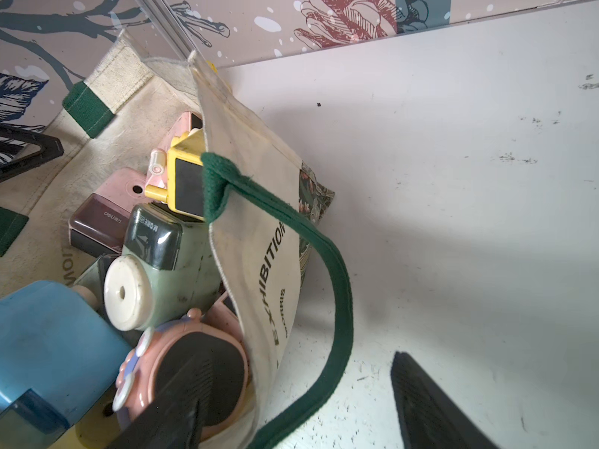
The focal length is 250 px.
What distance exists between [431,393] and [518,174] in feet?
0.961

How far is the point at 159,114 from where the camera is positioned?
259mm

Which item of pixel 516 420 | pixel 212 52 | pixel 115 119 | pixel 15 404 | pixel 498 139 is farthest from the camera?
pixel 212 52

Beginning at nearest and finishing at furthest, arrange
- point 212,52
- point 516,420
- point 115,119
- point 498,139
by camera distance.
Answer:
point 516,420
point 115,119
point 498,139
point 212,52

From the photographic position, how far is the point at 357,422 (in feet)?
0.757

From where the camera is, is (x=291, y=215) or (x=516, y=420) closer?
(x=291, y=215)

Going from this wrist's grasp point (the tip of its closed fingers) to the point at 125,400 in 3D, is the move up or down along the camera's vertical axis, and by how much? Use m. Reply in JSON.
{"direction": "down", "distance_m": 0.038}

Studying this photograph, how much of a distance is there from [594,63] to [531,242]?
22.9 centimetres

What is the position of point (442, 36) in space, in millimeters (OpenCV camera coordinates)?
(229, -281, 399)

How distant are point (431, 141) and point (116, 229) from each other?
0.372m

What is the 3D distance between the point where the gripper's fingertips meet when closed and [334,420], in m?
0.190

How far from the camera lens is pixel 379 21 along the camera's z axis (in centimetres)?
47.5

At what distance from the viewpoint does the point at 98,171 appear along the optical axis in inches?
11.16

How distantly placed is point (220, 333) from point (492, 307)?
0.236 metres

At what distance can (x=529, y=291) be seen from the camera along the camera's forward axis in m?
0.222

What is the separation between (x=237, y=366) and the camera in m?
0.171

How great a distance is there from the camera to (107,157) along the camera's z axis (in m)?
0.275

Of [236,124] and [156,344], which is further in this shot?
[236,124]

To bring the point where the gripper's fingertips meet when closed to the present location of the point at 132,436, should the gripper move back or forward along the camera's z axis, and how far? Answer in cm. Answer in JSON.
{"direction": "back", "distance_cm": 3.5}

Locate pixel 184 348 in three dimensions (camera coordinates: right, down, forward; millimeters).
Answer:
(-69, 70, 153)

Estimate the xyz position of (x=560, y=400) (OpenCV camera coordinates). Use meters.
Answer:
(0.196, 0.124, 0.189)

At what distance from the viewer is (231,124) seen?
16.5 cm

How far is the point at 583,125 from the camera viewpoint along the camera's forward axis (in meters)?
0.262

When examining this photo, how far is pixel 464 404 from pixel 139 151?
387mm

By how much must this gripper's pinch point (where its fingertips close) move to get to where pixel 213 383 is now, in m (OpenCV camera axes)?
(-0.054, 0.042, 0.062)

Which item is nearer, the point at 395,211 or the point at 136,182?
the point at 136,182
